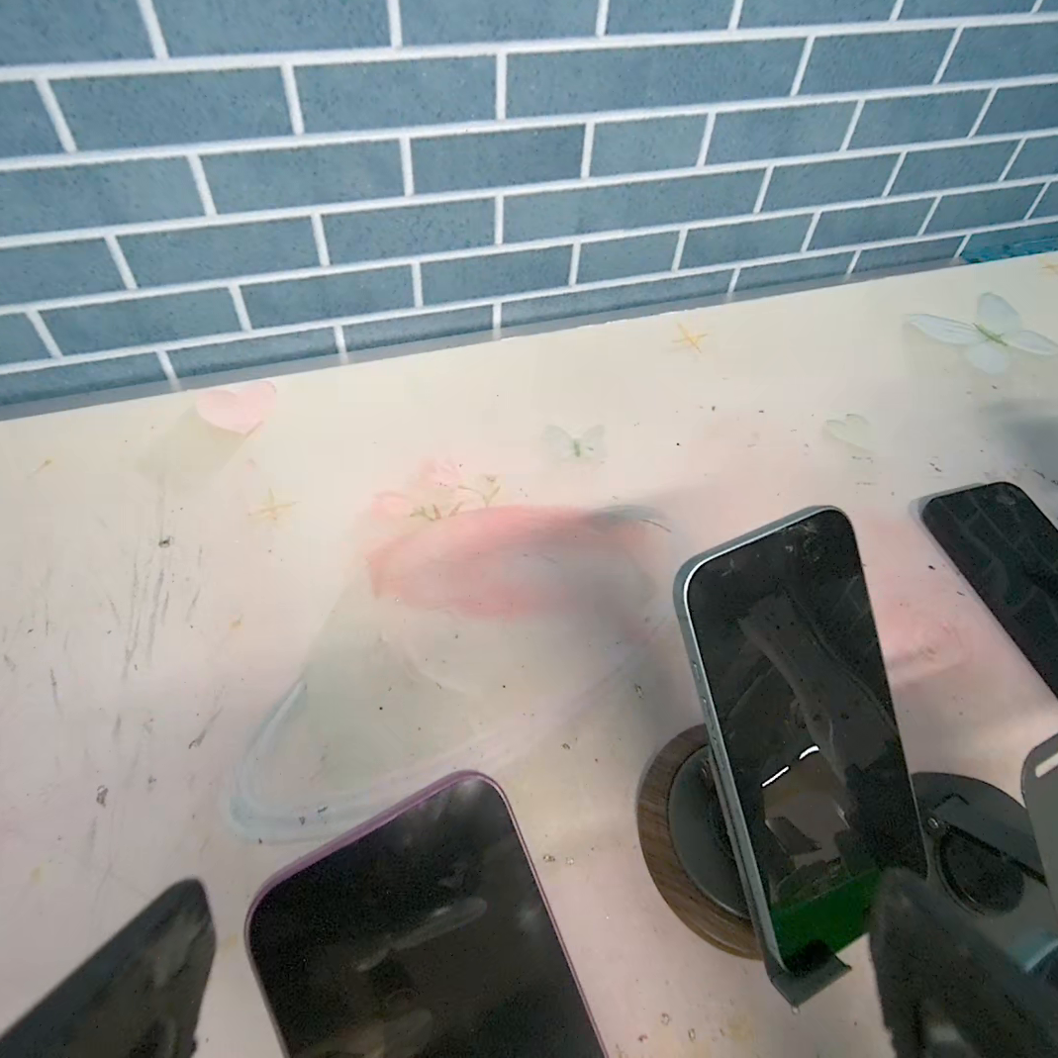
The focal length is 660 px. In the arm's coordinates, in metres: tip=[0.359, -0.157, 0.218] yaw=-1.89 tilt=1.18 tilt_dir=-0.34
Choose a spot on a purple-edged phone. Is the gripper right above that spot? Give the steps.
Purple-edged phone: pixel (399, 936)
Where the gripper would land: (503, 1012)
Error right in the picture ≈ -0.028 m
Error up in the picture ≈ 0.014 m
Picture right, in the arm's axes = (cos(yaw), sin(yaw)) = (cos(-1.89), sin(-1.89)) = (-0.314, -0.949)
Picture up, in the arm's axes = (-sin(yaw), cos(yaw)) = (0.949, -0.314)
Move = error right · picture right + error up · picture up = -0.028 · (-0.314, -0.949) + 0.014 · (0.949, -0.314) = (0.022, 0.022) m
Goal = tip + move = (0.359, -0.157) + (0.022, 0.022) = (0.381, -0.135) m
Length of the move = √(0.022² + 0.022²) = 0.031 m
Lined up (within 0.02 m)? 0.031 ≥ 0.02, so no
